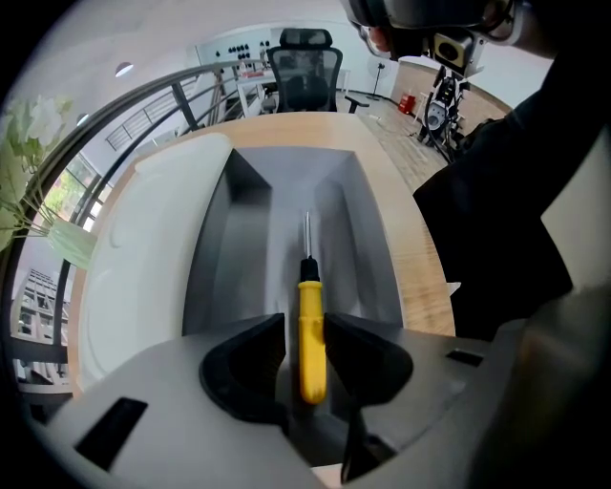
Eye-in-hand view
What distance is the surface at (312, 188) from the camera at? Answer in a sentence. As far as I can tell, the surface at (312, 188) is 16.8 cm from the camera.
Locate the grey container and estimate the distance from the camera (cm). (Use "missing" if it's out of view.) (229, 243), 13.8 cm
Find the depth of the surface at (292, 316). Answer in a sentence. The distance from the camera to the surface at (292, 316) is 11.3 cm.
